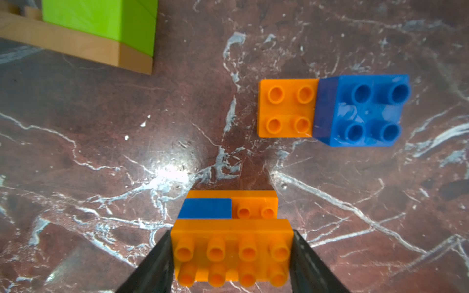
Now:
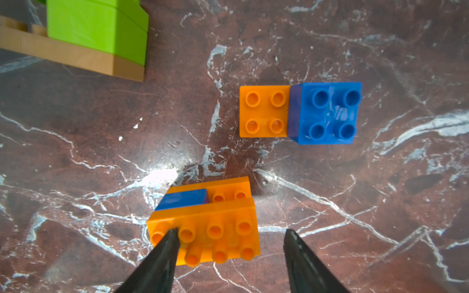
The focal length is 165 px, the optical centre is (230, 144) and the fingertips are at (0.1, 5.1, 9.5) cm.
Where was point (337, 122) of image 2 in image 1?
[377, 121]
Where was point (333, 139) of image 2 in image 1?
[371, 141]
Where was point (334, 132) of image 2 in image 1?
[373, 133]
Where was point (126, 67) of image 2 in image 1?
[133, 57]
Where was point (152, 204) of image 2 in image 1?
[160, 208]
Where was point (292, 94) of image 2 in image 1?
[320, 88]
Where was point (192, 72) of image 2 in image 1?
[206, 64]
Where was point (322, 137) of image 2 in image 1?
[360, 138]
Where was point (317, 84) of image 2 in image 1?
[357, 77]
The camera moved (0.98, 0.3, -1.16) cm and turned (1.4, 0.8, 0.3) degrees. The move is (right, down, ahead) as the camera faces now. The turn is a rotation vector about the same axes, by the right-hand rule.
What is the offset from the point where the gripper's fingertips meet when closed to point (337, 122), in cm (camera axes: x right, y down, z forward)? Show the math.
In image 1: (377, 121)
Lens distortion: small
Without the rotation = (377, 121) rotated by (-1.4, -0.8, -0.3) degrees = (372, 125)
Parallax in x = 372 − 337 = 35 px
Pixels from centre = 372 − 230 = 142 px
Depth = (focal length × move right − pixels from centre × move ahead) / parallax = (165 × 0.98 − 142 × (-1.16)) / 35 = (161.7 − (-164.72)) / 35 = 326.42 / 35 = 9.3 cm
Right of the camera = (x − centre x) × depth / focal length = (337 − 230) × 9.3 / 165 = 6.0 cm
Down from the camera = (y − centre y) × depth / focal length = (122 − 144) × 9.3 / 165 = -1.2 cm
Offset = (right, down, depth) − fingertips = (6.0, -1.2, 9.3) − (0.1, 5.1, 9.5) = (5.9, -6.3, -0.2) cm
Between the fingers? no
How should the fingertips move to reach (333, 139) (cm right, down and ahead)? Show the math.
In image 1: (371, 141)
Lens distortion: small
Without the rotation = (371, 141) rotated by (-1.4, -0.8, -0.3) degrees = (367, 144)
Parallax in x = 367 − 333 = 34 px
Pixels from centre = 367 − 230 = 137 px
Depth = (focal length × move right − pixels from centre × move ahead) / parallax = (165 × 0.98 − 137 × (-1.16)) / 34 = (161.7 − (-158.92)) / 34 = 320.62 / 34 = 9.4 cm
Right of the camera = (x − centre x) × depth / focal length = (333 − 230) × 9.4 / 165 = 5.9 cm
Down from the camera = (y − centre y) × depth / focal length = (139 − 144) × 9.4 / 165 = -0.3 cm
Offset = (right, down, depth) − fingertips = (5.9, -0.3, 9.4) − (0.1, 5.1, 9.5) = (5.8, -5.4, -0.1) cm
Between the fingers? no
